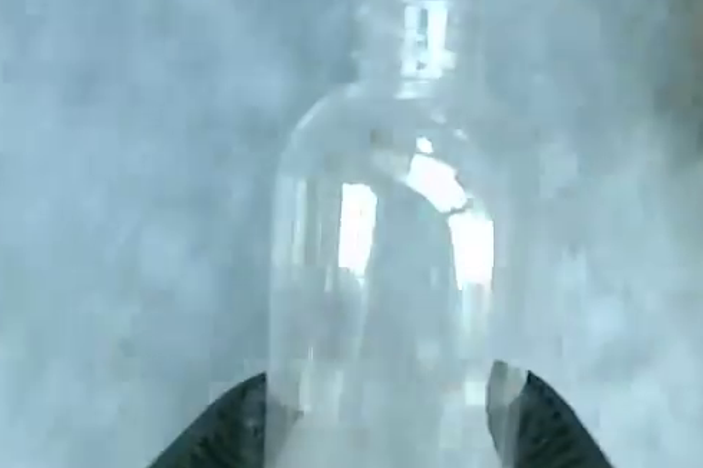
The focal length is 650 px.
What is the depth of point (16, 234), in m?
0.124
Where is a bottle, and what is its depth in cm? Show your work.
Location: (390, 409)
Endpoints: (271, 285), (497, 298)
Size in pixels = √((497 − 271)² + (298 − 285)²) = 226 px
True size ≈ 4.4 cm
Depth = focal length × true size ÷ size in pixels = 650 × 4.4 ÷ 226 = 12.7 cm
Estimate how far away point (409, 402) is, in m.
0.124
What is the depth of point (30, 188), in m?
0.120
